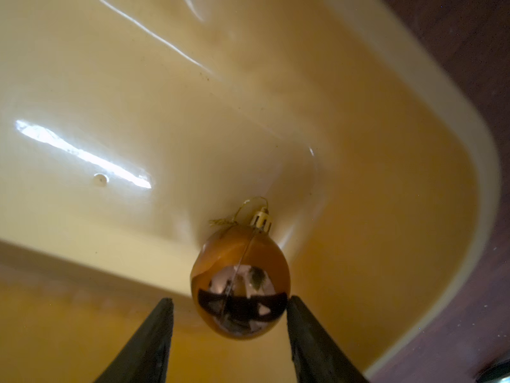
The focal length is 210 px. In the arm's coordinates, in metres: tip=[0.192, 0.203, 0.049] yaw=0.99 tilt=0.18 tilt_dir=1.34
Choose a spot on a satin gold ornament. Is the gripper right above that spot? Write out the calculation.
Satin gold ornament: pixel (240, 278)
Going straight down, the gripper lands at: (233, 310)
Offset right in the image ~ 0.003 m
Offset up in the image ~ 0.017 m
Image right, in the arm's axes = (cos(yaw), sin(yaw)) = (cos(0.99), sin(0.99)) = (0.549, 0.836)
Image up, in the arm's axes = (-sin(yaw), cos(yaw)) = (-0.836, 0.549)
Move = offset right * image right + offset up * image up = 0.003 * (0.549, 0.836) + 0.017 * (-0.836, 0.549) = (-0.013, 0.012) m
Goal = tip + move = (0.192, 0.203) + (-0.013, 0.012) = (0.179, 0.215) m
Length of the move = sqrt((-0.013)**2 + 0.012**2) = 0.018 m
Lined up (within 0.02 m)? 0.018 < 0.02, so yes
